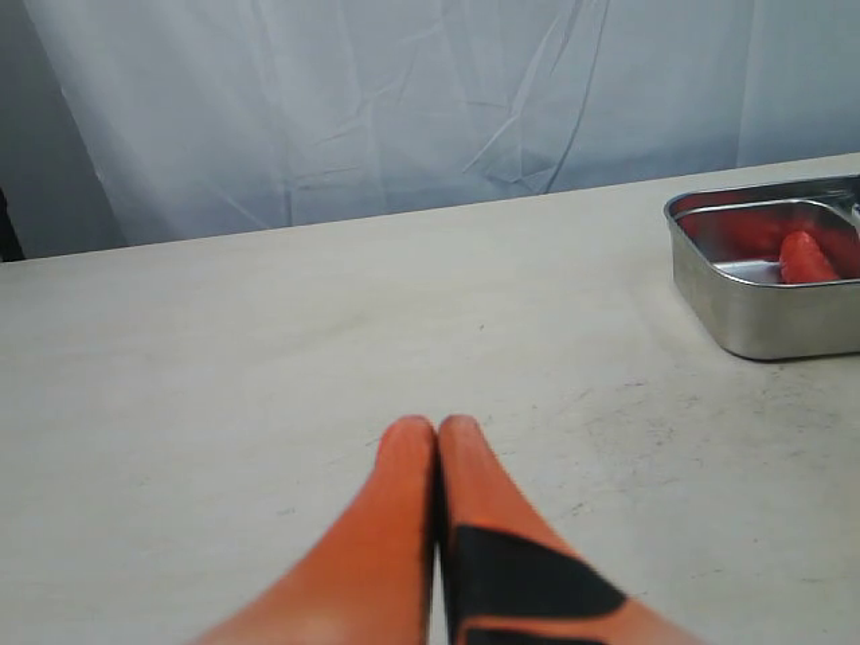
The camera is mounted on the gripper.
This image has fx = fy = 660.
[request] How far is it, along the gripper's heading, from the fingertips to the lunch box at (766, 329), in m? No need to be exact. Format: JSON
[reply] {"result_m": 0.29}
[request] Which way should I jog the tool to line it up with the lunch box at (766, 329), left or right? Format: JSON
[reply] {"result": "right"}
